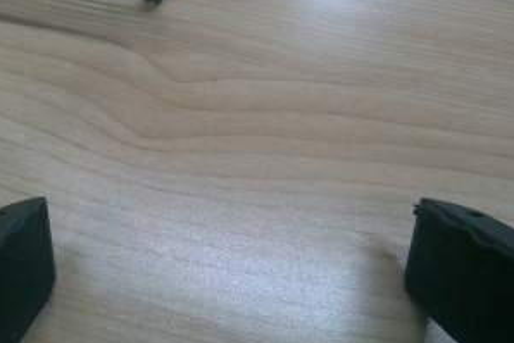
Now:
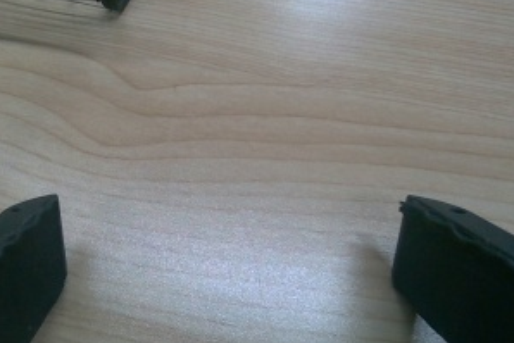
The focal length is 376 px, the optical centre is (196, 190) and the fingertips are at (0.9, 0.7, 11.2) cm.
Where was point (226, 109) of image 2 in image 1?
[267, 105]
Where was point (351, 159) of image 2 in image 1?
[393, 160]
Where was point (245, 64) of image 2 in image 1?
[285, 60]
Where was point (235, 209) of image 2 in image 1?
[276, 205]
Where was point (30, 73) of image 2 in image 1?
[67, 62]
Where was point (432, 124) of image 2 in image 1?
[477, 127]
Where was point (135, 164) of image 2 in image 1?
[175, 157]
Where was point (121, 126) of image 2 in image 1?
[160, 118]
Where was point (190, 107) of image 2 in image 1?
[230, 102]
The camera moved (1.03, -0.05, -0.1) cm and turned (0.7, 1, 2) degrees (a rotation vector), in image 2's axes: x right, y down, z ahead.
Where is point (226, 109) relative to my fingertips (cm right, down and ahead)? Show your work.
In image 1: (267, 105)
Lens distortion: small
Without the rotation = (267, 105) rotated by (-0.7, -1, -2) degrees = (257, 108)
Disparity in x = 257 − 226 = 31 px
Pixels from centre = 257 − 196 = 61 px
Depth = (focal length × move right − pixels from centre × move ahead) ÷ disparity = (376 × 1.03 − 61 × (-0.1)) ÷ 31 = (387.28 − (-6.1)) ÷ 31 = 393.38 ÷ 31 = 12.7 cm
Right of the camera = (x − centre x) × depth ÷ focal length = (226 − 196) × 12.7 ÷ 376 = 1.0 cm
Down from the camera = (y − centre y) × depth ÷ focal length = (109 − 190) × 12.7 ÷ 376 = -2.7 cm
Offset = (right, down, depth) − fingertips = (1.0, -2.7, 12.7) − (0.9, 0.7, 11.2) = (0.1, -3.4, 1.5) cm
Would closing now pinch that exact spot? no
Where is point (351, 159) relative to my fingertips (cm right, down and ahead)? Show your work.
In image 1: (393, 160)
Lens distortion: small
Without the rotation = (393, 160) rotated by (-0.7, -1, -2) degrees = (383, 158)
Disparity in x = 383 − 351 = 32 px
Pixels from centre = 383 − 196 = 187 px
Depth = (focal length × move right − pixels from centre × move ahead) ÷ disparity = (376 × 1.03 − 187 × (-0.1)) ÷ 32 = (387.28 − (-18.7)) ÷ 32 = 405.98 ÷ 32 = 12.7 cm
Right of the camera = (x − centre x) × depth ÷ focal length = (351 − 196) × 12.7 ÷ 376 = 5.2 cm
Down from the camera = (y − centre y) × depth ÷ focal length = (159 − 190) × 12.7 ÷ 376 = -1.0 cm
Offset = (right, down, depth) − fingertips = (5.2, -1.0, 12.7) − (0.9, 0.7, 11.2) = (4.3, -1.7, 1.5) cm
Would closing now pinch that exact spot? no
